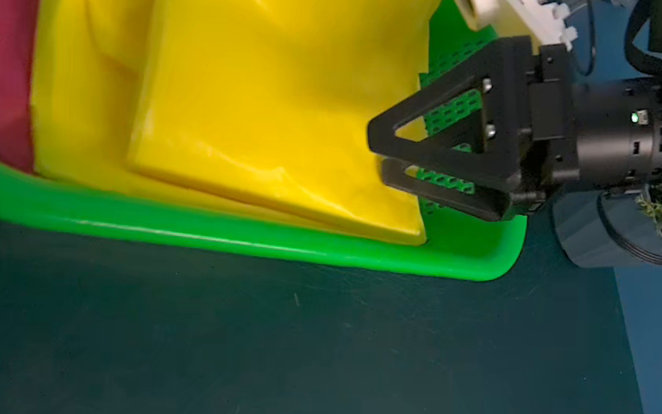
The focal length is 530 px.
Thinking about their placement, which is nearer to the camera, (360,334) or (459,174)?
(459,174)

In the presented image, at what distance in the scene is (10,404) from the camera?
270 millimetres

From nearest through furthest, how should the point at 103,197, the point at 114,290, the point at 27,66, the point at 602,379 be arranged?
the point at 103,197, the point at 27,66, the point at 114,290, the point at 602,379

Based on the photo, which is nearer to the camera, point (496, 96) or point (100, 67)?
point (496, 96)

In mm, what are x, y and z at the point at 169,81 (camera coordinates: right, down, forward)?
(-72, -54, 262)

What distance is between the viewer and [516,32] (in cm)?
28.6

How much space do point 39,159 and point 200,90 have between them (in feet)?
0.236

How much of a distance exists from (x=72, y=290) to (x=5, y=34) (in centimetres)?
11.6

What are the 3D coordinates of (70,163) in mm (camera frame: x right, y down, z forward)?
(-109, -18, 252)

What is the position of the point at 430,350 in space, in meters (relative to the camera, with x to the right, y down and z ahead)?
(0.083, 0.110, 0.419)

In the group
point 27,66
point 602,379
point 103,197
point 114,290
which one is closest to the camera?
point 103,197

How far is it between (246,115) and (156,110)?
4.3 centimetres

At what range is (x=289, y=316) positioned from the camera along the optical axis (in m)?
0.356

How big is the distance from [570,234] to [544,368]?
0.142 metres

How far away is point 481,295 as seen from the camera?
47.2cm

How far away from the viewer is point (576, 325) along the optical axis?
1.838ft

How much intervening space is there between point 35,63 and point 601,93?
0.865ft

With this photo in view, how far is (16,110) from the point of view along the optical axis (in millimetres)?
257

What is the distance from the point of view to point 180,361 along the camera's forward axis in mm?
314

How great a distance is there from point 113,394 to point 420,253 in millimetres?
175

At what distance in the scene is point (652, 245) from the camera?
0.500 meters

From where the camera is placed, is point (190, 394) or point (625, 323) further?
point (625, 323)

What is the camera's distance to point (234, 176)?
0.907ft
